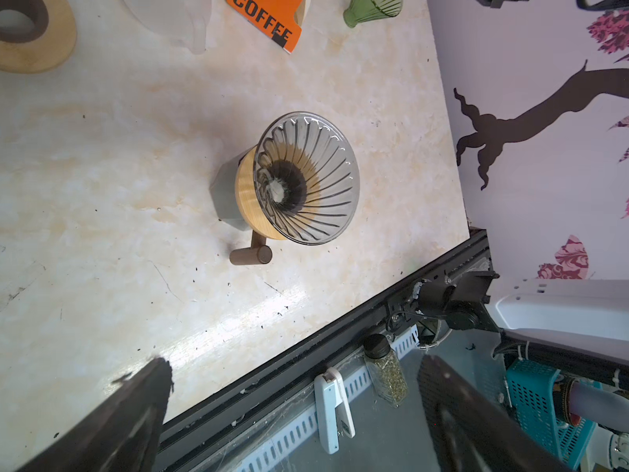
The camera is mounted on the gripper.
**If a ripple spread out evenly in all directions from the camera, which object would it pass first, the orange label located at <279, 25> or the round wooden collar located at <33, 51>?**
The round wooden collar

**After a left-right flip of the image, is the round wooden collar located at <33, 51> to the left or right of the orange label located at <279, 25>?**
Right

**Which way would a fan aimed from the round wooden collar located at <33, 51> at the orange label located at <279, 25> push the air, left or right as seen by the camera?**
Right

